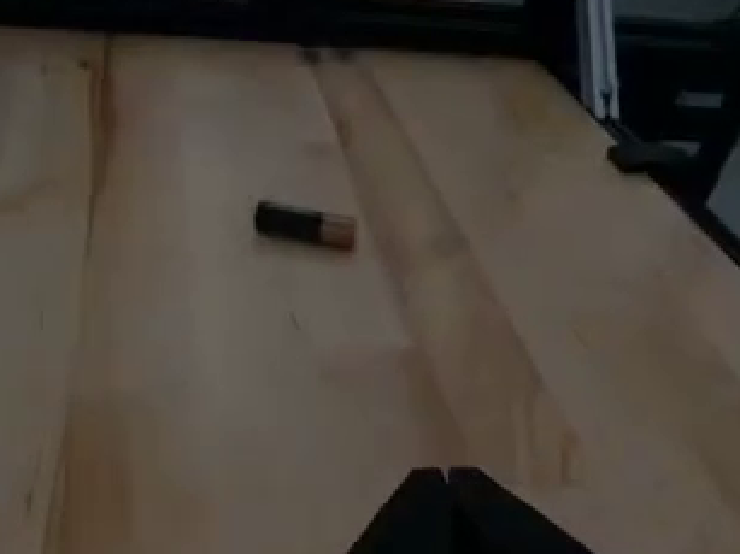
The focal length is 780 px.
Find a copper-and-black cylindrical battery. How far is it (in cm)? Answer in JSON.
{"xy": [285, 222], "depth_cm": 37.1}
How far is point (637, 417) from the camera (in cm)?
31.3
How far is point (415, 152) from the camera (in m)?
0.47
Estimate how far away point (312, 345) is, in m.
0.32
